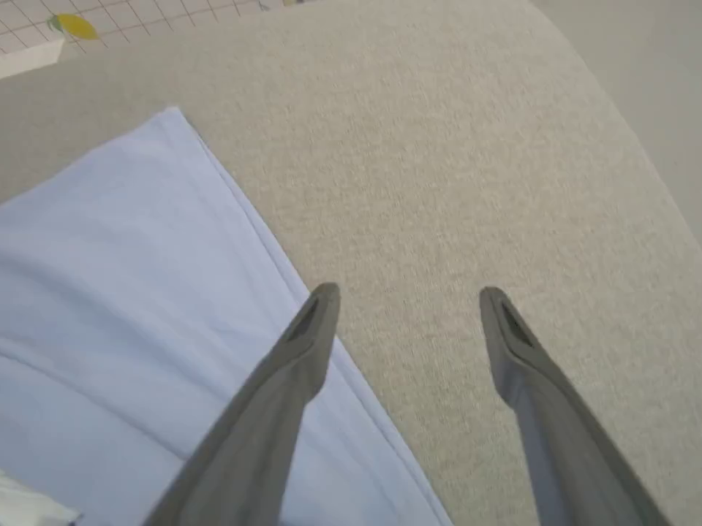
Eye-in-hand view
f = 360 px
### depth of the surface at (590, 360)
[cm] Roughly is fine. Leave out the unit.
18

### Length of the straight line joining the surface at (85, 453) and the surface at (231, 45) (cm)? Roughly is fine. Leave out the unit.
33

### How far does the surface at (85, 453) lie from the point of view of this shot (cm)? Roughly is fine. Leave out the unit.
21

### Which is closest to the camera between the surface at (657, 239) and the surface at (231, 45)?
surface at (657, 239)

